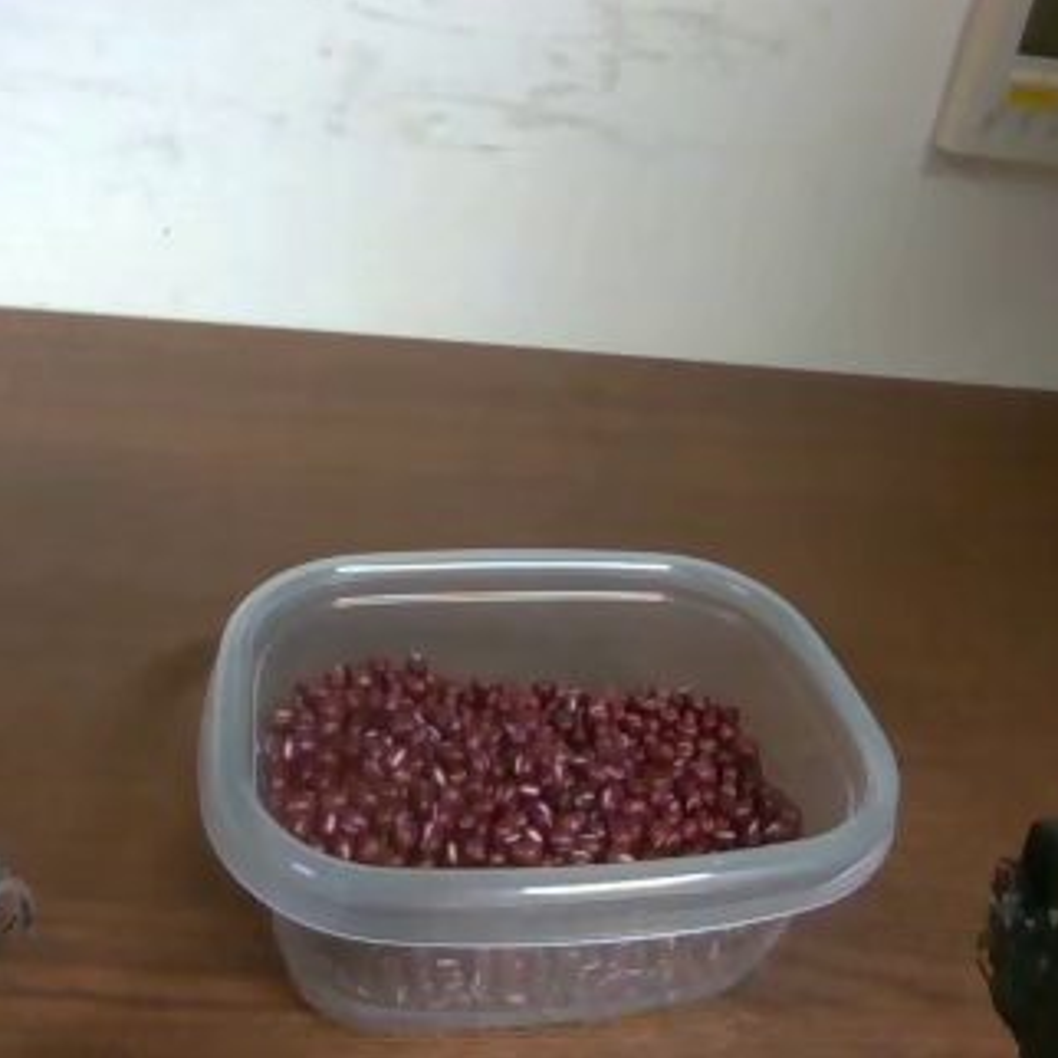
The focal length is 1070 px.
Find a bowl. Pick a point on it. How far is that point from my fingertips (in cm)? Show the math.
Where the fingertips would meet: pixel (504, 862), depth ≈ 9.5 cm
Bowl: pixel (468, 947), depth ≈ 21.2 cm
Forward = object depth − fingertip depth = 21.2 − 9.5 = 11.7 cm
Right of the fingertips ≈ -0.8 cm
Down from the fingertips ≈ 6.0 cm
Straight-line distance = √(forward² + right² + down²) = √(11.7² + (-0.8)² + 6.0²) = 13.2 cm
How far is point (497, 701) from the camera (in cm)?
29.9
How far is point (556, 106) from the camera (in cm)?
57.0
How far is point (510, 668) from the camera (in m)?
0.32
